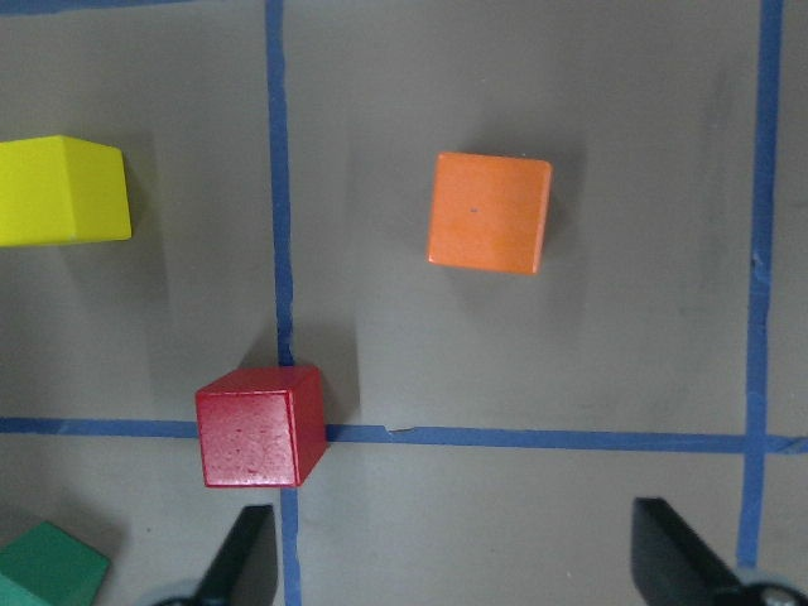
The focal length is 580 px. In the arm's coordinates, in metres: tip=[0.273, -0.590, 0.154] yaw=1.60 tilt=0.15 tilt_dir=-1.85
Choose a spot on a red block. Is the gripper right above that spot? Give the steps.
Red block: pixel (259, 415)
Going straight down, the gripper lands at: (470, 397)
Gap right in the image ≈ -0.099 m
Gap up in the image ≈ 0.000 m
Image right, in the arm's axes = (cos(yaw), sin(yaw)) = (cos(1.60), sin(1.60)) = (-0.029, 1.000)
Image up, in the arm's axes = (-sin(yaw), cos(yaw)) = (-1.000, -0.029)
Move = gap right · image right + gap up · image up = -0.099 · (-0.029, 1.000) + 0.000 · (-1.000, -0.029) = (0.003, -0.099) m
New position = tip + move = (0.273, -0.590) + (0.003, -0.099) = (0.276, -0.689) m
Length of the move = √(0.003² + (-0.099)²) = 0.099 m
Lined up (within 0.02 m)? 0.099 ≥ 0.02, so no
